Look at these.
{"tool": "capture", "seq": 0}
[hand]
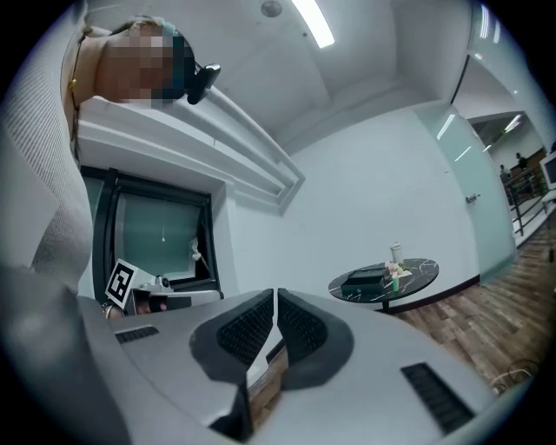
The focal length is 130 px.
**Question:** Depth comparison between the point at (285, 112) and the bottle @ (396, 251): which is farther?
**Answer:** The point at (285, 112).

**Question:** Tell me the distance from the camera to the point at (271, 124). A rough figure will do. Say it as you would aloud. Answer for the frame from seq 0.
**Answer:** Seven feet.

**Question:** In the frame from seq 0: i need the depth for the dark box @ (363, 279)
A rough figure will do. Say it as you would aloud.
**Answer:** Two feet.

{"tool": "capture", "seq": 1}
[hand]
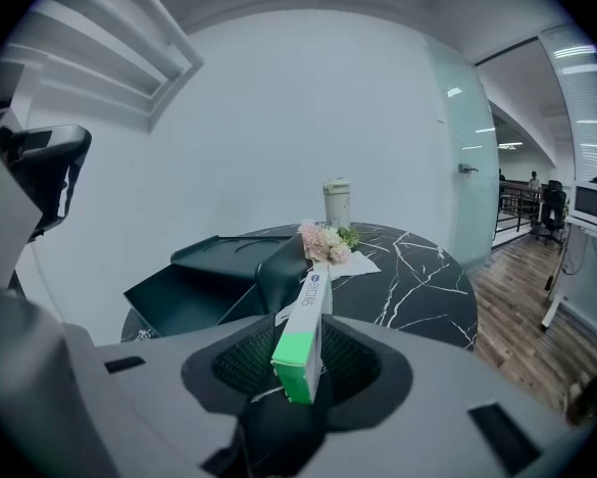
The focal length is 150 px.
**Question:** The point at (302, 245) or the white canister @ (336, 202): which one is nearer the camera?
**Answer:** The point at (302, 245).

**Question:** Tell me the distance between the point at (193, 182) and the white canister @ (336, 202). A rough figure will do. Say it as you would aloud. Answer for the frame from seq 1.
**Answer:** Three feet.

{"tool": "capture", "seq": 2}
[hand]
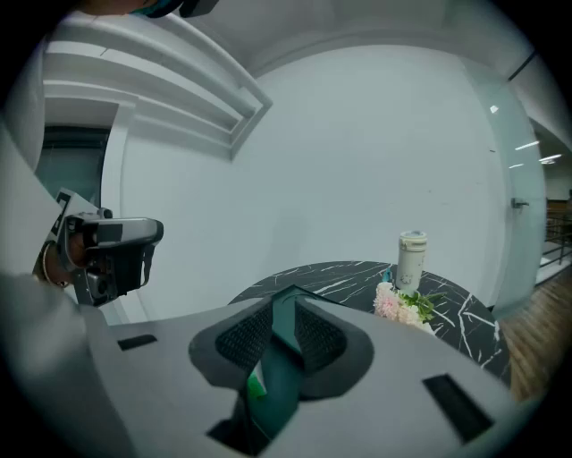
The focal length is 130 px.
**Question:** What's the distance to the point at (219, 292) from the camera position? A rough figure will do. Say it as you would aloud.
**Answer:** Three feet.

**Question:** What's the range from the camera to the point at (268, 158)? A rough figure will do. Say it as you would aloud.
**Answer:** Three feet.

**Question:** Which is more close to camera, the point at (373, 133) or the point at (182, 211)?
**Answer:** The point at (373, 133).

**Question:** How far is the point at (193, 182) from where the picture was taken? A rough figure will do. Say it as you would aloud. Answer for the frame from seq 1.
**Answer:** Three feet.

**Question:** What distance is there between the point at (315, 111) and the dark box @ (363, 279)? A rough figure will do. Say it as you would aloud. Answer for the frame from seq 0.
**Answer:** Nine feet.

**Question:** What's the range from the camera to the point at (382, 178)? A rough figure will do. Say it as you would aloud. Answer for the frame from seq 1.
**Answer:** Three feet.

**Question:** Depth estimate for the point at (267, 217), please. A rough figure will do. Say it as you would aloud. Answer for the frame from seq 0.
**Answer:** Five feet.

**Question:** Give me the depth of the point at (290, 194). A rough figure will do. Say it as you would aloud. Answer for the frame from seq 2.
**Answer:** Three feet.

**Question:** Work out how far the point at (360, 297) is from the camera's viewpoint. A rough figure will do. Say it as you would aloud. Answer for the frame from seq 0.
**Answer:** Two feet.

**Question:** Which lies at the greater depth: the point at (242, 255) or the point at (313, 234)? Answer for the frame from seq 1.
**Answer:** The point at (313, 234).

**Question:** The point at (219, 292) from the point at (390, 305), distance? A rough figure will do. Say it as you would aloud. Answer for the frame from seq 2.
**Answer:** Four feet.

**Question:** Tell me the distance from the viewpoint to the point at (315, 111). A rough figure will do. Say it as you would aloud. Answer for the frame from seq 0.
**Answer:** Six feet.

